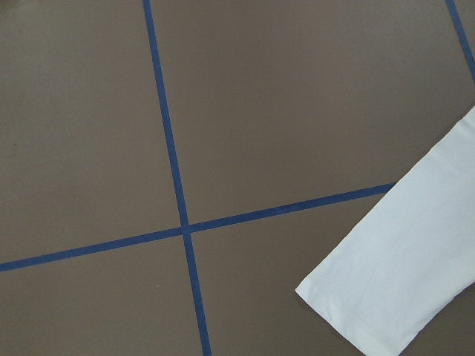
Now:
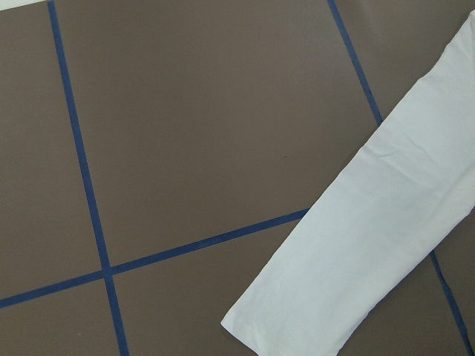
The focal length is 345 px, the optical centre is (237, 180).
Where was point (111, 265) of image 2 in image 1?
[190, 223]
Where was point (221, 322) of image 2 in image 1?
[296, 290]
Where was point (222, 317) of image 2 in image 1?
[297, 285]
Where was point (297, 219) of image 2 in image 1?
[383, 193]
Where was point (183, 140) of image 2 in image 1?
[266, 103]
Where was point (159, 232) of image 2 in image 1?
[237, 195]
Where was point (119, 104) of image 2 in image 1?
[203, 64]
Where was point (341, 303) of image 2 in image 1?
[425, 284]
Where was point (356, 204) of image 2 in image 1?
[449, 181]
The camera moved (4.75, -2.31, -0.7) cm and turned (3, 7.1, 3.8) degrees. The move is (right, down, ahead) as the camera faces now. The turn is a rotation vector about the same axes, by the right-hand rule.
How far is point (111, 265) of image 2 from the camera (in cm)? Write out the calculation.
Match in image 1: (190, 223)
Lens distortion: small
Corrected for the turn = (190, 223) rotated by (-3, -7.1, -3.8) degrees = (149, 247)
Disparity in x = 149 - 111 = 38 px
Pixels from centre = 149 - 237 = -88 px
Depth = (focal length * move right - pixels from centre * move ahead) / disparity = (345 * 4.75 - (-88) * (-0.7)) / 38 = (1638.75 - 61.6) / 38 = 1577.15 / 38 = 41.5 cm
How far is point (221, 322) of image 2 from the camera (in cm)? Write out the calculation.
Match in image 1: (296, 290)
Lens distortion: small
Corrected for the turn = (296, 290) rotated by (-3, -7.1, -3.8) degrees = (261, 306)
Disparity in x = 261 - 221 = 40 px
Pixels from centre = 261 - 237 = 24 px
Depth = (focal length * move right - pixels from centre * move ahead) / disparity = (345 * 4.75 - 24 * (-0.7)) / 40 = (1638.75 - (-16.8)) / 40 = 1655.55 / 40 = 41.4 cm
